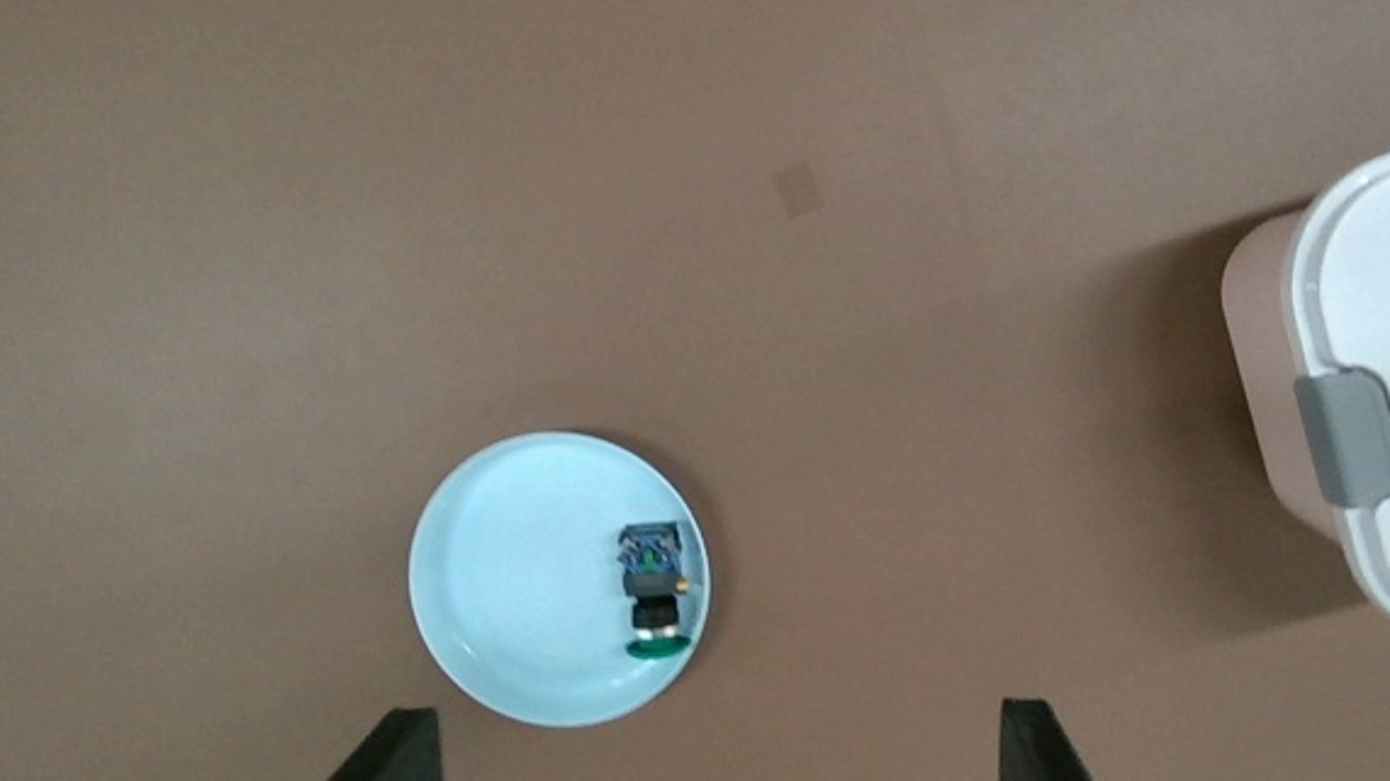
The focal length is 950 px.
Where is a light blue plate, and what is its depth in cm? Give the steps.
Position in the image: (522, 609)
Edges: (410, 580), (709, 580)
Apparent size = 709 − 410 = 299 px
True size ≈ 18.5 cm
Depth = focal length × true size / apparent size = 950 × 18.5 / 299 = 58.8 cm
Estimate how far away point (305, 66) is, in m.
0.572
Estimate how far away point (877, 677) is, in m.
0.602
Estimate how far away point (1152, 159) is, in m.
0.575
